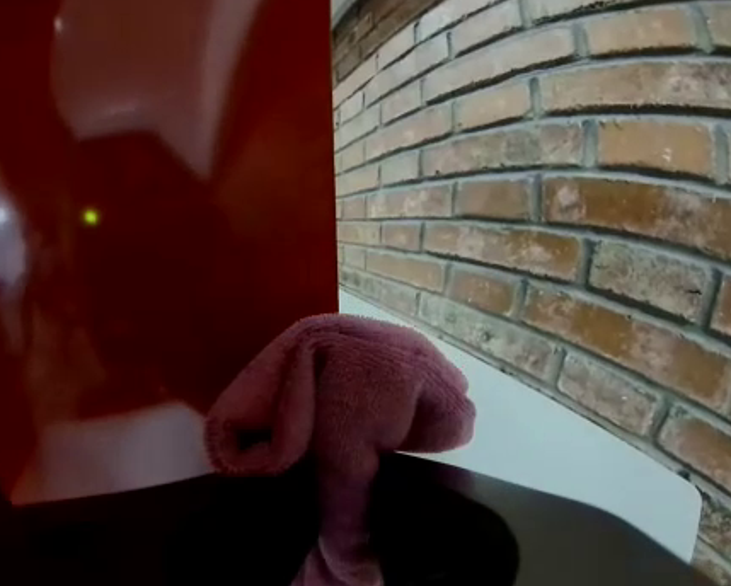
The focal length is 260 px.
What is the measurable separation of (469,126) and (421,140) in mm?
89

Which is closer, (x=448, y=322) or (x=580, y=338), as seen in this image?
(x=580, y=338)

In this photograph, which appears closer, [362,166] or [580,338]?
[580,338]

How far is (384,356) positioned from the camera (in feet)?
0.292

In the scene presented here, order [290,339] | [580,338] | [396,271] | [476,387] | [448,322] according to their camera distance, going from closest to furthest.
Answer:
[290,339] → [580,338] → [476,387] → [448,322] → [396,271]

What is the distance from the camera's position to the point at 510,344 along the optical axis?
298mm

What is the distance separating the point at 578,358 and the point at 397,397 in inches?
10.05

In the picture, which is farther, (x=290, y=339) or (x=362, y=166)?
(x=362, y=166)

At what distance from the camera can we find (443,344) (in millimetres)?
394

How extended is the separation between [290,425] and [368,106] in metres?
0.581

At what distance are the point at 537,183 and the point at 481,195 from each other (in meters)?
0.074

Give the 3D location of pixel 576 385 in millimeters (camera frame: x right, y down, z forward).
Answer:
(229, 93, 225)

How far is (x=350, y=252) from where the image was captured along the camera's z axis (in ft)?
2.055

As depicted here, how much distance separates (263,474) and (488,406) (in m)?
0.279

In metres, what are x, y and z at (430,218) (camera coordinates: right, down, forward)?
(0.100, -0.115, 0.392)

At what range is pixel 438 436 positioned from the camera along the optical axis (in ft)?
0.305

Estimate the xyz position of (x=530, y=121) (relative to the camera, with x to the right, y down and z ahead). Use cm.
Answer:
(18.2, -19.2, 23.8)

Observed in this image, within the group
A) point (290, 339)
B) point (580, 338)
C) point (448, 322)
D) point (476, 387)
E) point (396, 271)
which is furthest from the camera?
point (396, 271)

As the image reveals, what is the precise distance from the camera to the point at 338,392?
8.3 centimetres

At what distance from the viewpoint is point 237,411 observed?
76 millimetres

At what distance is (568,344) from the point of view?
0.770 feet

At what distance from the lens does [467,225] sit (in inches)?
13.23

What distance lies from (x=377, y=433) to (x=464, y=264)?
1.023 ft
